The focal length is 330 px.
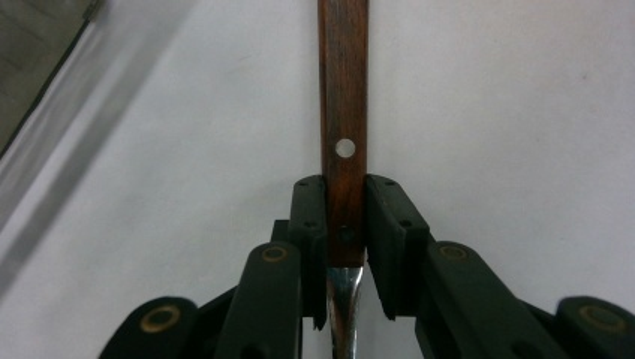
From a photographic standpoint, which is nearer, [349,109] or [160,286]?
[349,109]

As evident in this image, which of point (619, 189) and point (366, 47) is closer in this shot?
point (366, 47)

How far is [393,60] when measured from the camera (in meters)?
0.11

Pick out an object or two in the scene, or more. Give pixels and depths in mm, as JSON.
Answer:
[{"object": "fork", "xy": [343, 112], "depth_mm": 85}]

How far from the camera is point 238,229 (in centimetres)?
11.0

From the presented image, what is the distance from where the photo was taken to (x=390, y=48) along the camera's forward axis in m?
0.11

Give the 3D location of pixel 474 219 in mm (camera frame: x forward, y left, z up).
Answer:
(110, -53, -13)

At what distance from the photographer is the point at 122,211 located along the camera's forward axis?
11.1 centimetres

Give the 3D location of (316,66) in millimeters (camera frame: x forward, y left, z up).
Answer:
(109, 0, 38)

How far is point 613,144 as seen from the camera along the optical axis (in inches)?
4.30

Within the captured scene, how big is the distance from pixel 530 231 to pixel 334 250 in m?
0.07

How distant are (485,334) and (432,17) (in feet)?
0.33

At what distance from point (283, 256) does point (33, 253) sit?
10.2 centimetres

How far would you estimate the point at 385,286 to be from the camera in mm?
74

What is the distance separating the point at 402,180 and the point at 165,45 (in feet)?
0.30

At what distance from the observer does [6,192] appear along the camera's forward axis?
0.361 ft

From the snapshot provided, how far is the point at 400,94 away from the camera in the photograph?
0.11m

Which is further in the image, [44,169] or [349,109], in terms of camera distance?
[44,169]
